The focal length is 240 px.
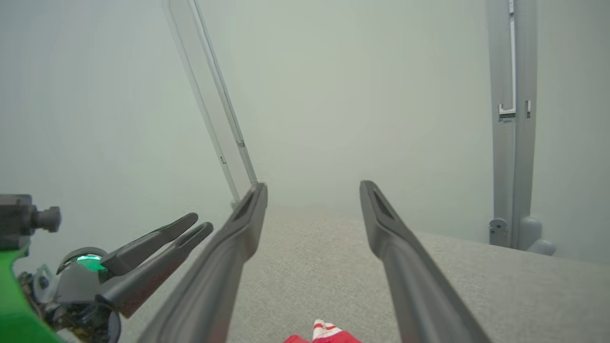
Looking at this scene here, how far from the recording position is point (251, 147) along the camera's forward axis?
1.117 meters

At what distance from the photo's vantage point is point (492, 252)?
30.0cm

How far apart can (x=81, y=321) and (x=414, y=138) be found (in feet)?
2.137

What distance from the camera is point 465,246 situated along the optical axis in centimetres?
32.5

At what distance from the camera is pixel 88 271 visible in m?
0.173

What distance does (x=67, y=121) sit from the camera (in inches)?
24.86

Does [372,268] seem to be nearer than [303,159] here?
Yes

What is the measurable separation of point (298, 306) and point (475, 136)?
508 millimetres

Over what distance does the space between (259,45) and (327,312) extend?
0.853 m

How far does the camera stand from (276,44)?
0.784m

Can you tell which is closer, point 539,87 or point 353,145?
point 539,87

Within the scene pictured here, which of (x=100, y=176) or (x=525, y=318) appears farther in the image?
(x=100, y=176)

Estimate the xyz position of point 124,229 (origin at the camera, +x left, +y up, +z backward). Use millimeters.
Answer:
(578, -193, -742)

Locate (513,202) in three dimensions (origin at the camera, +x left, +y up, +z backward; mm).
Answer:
(-471, -73, -516)

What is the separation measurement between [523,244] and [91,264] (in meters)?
0.762

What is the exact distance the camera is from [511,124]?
0.467m

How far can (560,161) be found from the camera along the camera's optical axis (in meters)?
0.437
